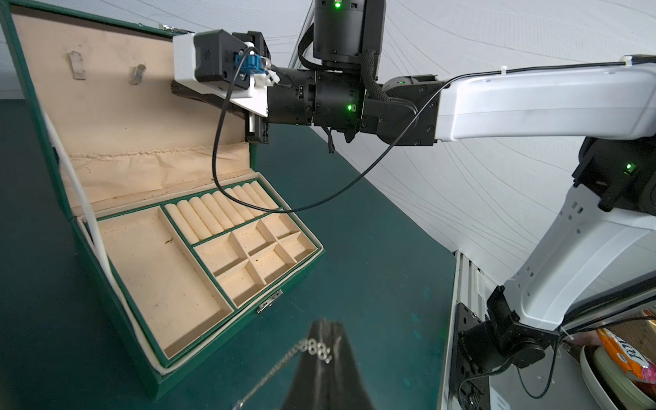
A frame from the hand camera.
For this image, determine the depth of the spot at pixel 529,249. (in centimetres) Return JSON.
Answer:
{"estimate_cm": 60.9}
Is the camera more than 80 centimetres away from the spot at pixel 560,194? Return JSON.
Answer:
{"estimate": false}
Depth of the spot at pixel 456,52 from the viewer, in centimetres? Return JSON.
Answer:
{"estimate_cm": 55.9}
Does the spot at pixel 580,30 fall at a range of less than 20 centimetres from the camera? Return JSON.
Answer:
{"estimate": false}
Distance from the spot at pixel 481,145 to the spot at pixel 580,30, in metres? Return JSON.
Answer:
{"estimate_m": 0.248}
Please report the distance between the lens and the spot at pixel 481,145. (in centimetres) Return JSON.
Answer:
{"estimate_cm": 59.2}
